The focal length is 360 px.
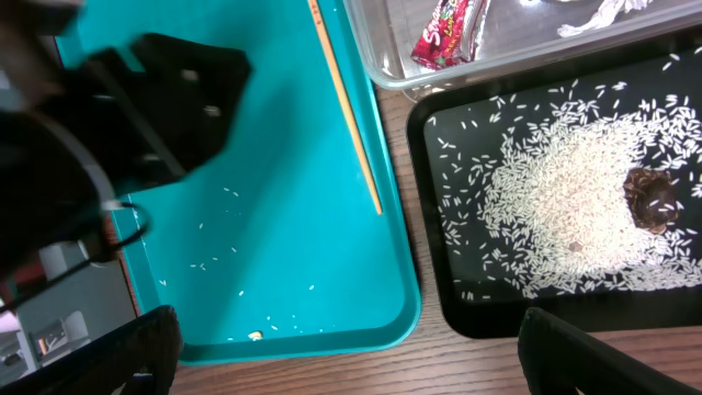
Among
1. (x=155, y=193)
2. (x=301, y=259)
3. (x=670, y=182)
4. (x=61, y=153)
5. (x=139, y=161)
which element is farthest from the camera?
(x=155, y=193)

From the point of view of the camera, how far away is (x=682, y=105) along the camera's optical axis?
24.0 centimetres

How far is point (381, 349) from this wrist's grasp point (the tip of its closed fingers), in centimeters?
24.5

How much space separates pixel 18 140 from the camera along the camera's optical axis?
14.3 centimetres

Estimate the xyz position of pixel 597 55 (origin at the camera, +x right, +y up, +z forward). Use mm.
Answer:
(175, 99, 248)

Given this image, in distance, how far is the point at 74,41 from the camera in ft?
1.196

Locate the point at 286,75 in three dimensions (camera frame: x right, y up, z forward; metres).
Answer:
(-0.054, 0.107, 0.314)

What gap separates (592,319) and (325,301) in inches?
8.63

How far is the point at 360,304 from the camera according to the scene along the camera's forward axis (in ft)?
1.078

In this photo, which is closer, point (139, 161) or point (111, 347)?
point (111, 347)

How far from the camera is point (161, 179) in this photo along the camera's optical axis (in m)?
0.190

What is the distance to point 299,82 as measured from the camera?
0.311m

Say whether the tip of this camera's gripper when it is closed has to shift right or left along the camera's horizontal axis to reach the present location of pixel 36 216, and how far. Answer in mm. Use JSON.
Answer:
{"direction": "left", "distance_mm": 127}

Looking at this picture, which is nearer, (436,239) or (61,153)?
(61,153)

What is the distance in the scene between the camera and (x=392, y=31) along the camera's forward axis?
0.278 m

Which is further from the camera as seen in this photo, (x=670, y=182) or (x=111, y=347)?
(x=670, y=182)

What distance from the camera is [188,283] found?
0.379 meters

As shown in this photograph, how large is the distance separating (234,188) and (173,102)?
0.178m

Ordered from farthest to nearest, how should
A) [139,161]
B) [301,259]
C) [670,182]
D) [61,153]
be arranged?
[301,259], [670,182], [139,161], [61,153]

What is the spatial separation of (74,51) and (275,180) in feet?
0.843

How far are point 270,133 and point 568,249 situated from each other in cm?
26.6

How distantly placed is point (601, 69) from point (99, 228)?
49.6 cm

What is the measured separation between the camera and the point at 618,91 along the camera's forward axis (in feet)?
0.815

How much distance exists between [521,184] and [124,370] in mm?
275

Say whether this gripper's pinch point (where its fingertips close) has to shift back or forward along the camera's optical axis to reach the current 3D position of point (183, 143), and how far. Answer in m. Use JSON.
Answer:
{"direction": "forward", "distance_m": 0.081}

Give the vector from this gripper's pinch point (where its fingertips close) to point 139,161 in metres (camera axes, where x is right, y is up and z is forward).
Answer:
(-0.104, 0.052, 0.082)

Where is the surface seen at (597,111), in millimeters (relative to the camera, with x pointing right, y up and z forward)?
(179, 61, 253)
